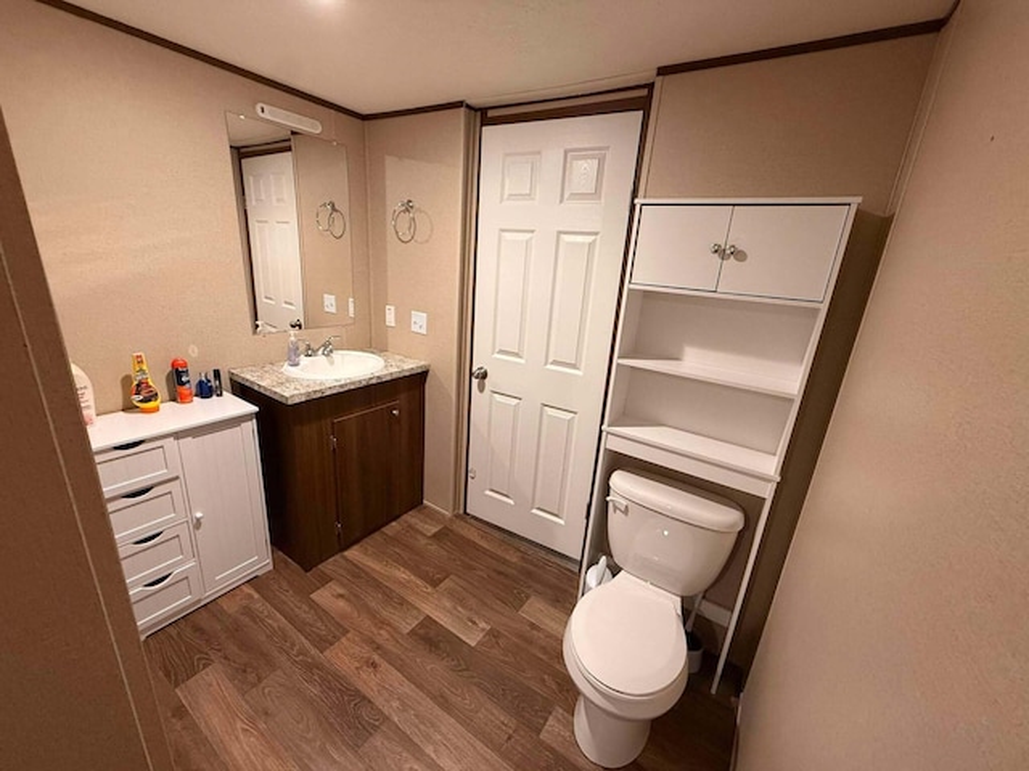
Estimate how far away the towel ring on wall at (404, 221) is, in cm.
218.8
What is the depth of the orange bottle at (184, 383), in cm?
171.3
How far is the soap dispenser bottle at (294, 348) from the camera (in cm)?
207.6
